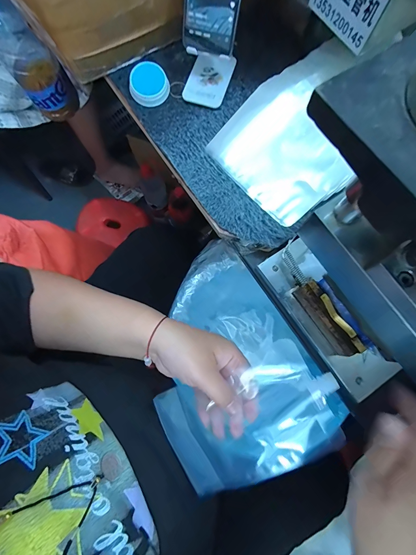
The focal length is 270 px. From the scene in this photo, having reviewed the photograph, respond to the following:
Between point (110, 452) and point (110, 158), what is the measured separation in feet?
4.003

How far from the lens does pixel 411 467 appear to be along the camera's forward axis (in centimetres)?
21.4

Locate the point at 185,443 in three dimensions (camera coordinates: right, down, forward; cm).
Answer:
(-2.7, 19.7, 32.1)

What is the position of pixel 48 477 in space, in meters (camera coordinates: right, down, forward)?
(-0.131, 0.165, 0.222)

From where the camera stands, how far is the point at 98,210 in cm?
98.1

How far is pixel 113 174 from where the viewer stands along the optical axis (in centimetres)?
110.2

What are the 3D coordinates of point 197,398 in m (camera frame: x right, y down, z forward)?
(-0.012, 0.144, 0.319)

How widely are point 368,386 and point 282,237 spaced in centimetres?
22.7

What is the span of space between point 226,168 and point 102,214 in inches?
27.71

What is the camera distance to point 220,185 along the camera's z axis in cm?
41.4

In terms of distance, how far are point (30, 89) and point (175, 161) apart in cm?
42.1

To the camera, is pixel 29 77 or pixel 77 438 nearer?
pixel 77 438

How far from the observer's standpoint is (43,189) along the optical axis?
3.656 feet

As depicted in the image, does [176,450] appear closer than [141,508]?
No

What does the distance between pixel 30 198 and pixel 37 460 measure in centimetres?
117.4

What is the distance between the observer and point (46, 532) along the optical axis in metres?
0.202

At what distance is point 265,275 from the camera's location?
39.1 centimetres

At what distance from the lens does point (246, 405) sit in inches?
11.98

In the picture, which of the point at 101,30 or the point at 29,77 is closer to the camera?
the point at 101,30

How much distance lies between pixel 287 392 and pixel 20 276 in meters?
0.352

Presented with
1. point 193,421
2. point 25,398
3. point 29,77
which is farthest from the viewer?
point 29,77

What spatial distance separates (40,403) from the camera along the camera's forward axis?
25.8 cm

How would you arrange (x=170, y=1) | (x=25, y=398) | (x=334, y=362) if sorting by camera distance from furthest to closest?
(x=170, y=1), (x=334, y=362), (x=25, y=398)
